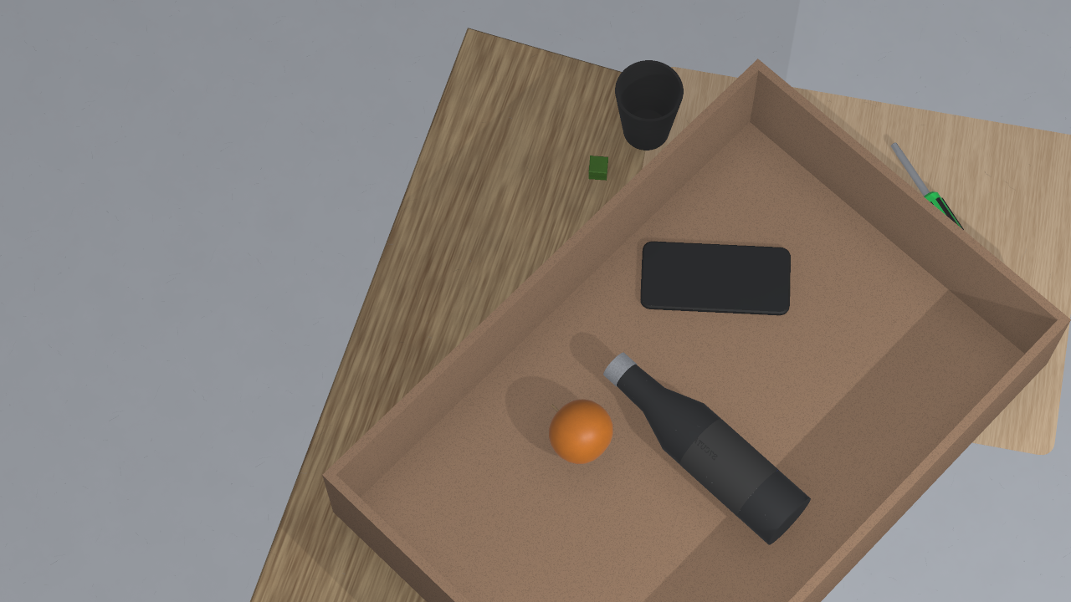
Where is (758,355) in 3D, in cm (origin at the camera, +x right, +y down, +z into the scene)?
(22.2, 5.4, 240.9)

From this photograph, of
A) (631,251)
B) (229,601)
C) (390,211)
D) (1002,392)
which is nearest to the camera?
(1002,392)

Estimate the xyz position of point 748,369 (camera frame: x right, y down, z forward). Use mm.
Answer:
(211, 68, 2404)

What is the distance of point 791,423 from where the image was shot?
238.2 centimetres

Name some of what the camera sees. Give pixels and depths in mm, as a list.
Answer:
- bottle (713,453): 2310 mm
- phone (715,278): 2431 mm

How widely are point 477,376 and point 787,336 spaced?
1.027ft

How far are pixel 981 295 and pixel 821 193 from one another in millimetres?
202

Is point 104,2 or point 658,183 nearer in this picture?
point 658,183

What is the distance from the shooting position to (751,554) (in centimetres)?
233.3

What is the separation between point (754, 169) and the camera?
248.4 centimetres

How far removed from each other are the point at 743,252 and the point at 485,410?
0.307 m

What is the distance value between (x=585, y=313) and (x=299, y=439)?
84.5 cm

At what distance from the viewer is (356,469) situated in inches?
89.92

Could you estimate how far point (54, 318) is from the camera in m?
3.240

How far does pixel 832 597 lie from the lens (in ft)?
10.135

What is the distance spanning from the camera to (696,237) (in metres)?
2.457

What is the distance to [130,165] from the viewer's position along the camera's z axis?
3322 mm

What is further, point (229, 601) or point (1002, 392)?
point (229, 601)
